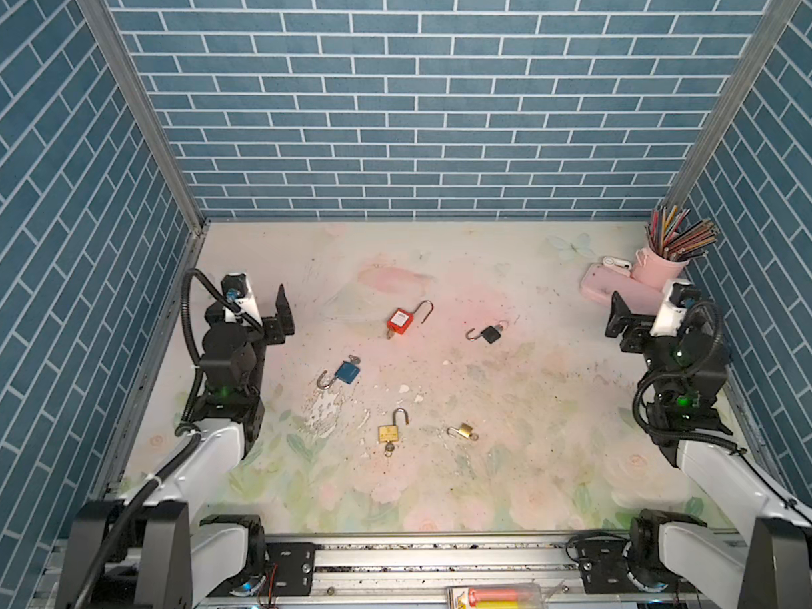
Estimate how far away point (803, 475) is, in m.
0.846
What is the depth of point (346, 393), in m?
0.942
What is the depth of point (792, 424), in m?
0.864
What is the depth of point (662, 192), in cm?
121.9
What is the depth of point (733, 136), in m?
1.017
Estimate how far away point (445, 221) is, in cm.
125.7
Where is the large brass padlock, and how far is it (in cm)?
(387, 434), 88.4 cm
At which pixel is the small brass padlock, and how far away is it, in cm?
(466, 431), 89.2 cm
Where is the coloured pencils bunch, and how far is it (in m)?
(670, 232), 1.059 m
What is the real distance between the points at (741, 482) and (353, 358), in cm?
66.2
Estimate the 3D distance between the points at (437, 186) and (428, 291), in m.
0.272
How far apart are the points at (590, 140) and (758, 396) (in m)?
0.611
